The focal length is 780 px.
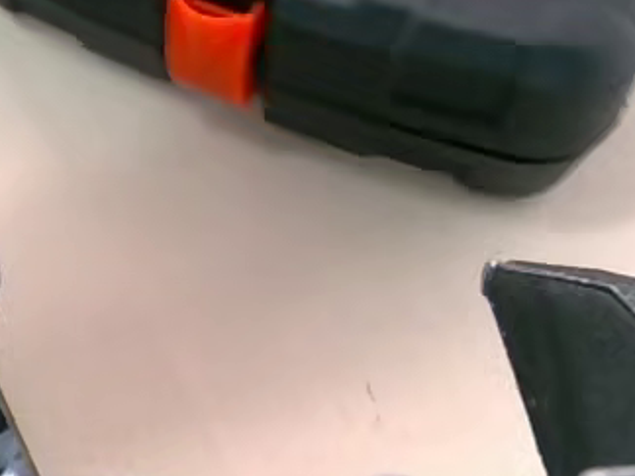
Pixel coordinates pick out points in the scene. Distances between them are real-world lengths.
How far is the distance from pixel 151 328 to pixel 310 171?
0.250ft

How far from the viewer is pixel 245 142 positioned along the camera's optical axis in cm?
27.3

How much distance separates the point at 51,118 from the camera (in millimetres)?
272

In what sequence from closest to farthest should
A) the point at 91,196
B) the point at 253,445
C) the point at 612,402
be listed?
1. the point at 612,402
2. the point at 253,445
3. the point at 91,196

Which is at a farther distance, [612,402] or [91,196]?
[91,196]

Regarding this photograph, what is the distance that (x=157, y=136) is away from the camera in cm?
27.1

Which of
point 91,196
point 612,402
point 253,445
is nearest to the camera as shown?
point 612,402

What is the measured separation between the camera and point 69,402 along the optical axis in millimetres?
224

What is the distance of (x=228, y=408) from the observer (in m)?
0.23

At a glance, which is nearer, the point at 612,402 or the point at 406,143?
the point at 612,402

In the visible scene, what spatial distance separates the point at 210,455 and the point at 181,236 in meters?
0.07

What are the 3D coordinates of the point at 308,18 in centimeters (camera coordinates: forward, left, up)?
(22.9, 0.3, 6.3)

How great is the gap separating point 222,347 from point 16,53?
5.65 inches

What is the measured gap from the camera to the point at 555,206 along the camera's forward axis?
265 mm

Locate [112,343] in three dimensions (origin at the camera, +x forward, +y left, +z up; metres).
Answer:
(0.234, 0.062, -0.032)

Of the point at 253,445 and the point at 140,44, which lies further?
the point at 140,44

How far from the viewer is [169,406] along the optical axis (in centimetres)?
22.6

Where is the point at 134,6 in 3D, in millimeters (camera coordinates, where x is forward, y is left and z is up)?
(251, 59, 76)

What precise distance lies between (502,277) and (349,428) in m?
0.13

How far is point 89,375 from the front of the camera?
0.23 metres

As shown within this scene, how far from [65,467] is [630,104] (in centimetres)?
22.1

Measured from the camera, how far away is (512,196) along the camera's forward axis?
26.5 cm

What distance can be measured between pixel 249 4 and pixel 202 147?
54 millimetres
